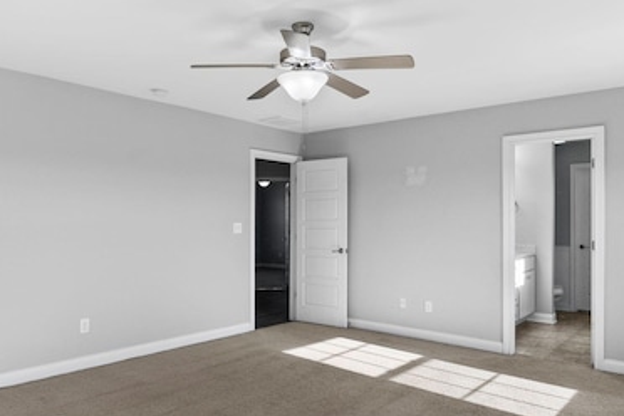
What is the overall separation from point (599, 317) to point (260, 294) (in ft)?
18.8

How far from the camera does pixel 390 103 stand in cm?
511

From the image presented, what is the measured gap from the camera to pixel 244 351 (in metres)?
5.07

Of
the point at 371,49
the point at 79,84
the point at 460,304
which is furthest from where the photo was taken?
the point at 460,304

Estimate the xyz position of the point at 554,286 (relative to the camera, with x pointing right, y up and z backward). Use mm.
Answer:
(3374, -1090, -7173)

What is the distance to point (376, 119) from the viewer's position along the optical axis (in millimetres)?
5945

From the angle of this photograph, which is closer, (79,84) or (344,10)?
(344,10)

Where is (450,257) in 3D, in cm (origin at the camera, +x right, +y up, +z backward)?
(147, -53, -548)

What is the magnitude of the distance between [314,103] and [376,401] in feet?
9.42

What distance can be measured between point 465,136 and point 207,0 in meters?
3.41

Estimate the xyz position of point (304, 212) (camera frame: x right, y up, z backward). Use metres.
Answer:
(-0.10, -0.06, -6.68)

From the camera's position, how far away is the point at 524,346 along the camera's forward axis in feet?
17.6

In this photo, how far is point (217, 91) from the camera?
4708 mm

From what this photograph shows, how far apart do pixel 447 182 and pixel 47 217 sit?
388cm

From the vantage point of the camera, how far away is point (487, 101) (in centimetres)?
506

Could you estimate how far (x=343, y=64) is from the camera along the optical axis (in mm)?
2978

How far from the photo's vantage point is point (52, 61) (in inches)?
153

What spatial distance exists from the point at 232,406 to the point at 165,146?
8.99ft

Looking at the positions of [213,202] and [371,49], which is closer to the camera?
[371,49]

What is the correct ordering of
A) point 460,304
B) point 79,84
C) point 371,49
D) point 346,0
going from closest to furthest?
point 346,0, point 371,49, point 79,84, point 460,304

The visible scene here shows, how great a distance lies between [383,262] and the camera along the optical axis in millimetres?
6021

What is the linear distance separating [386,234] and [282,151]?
5.59 ft

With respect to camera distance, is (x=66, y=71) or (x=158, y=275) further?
(x=158, y=275)
